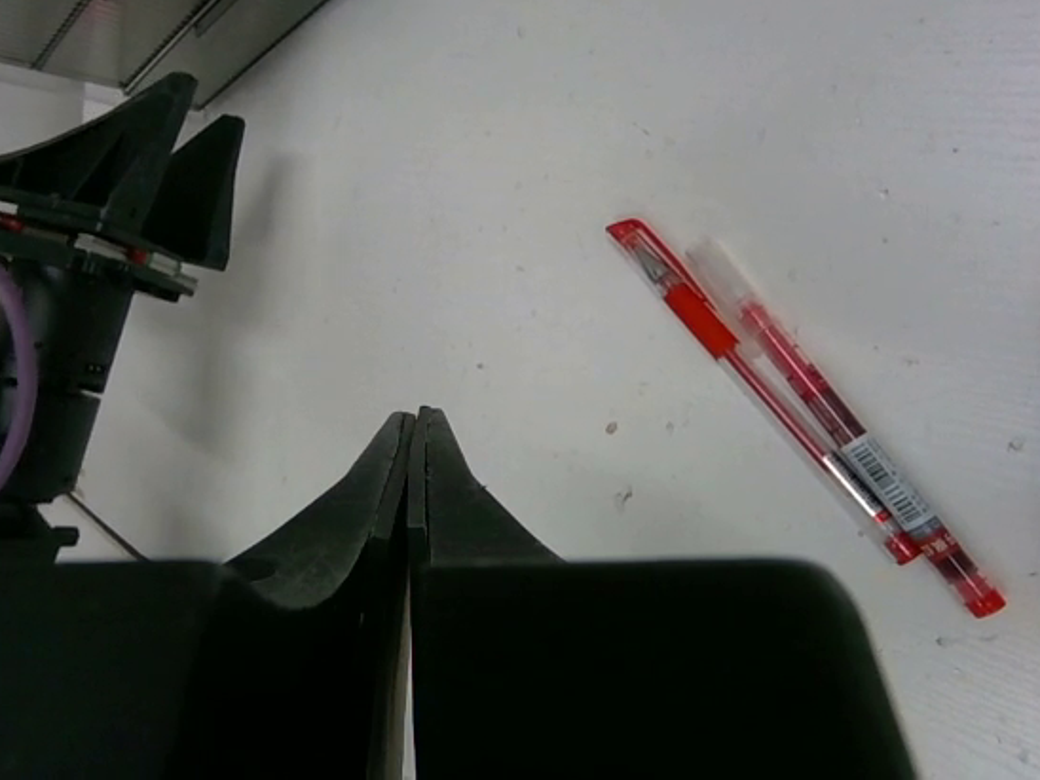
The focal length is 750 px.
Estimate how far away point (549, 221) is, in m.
0.315
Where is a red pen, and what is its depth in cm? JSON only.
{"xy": [638, 240], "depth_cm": 28.2}
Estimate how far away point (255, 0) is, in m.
0.380
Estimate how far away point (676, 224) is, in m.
0.278
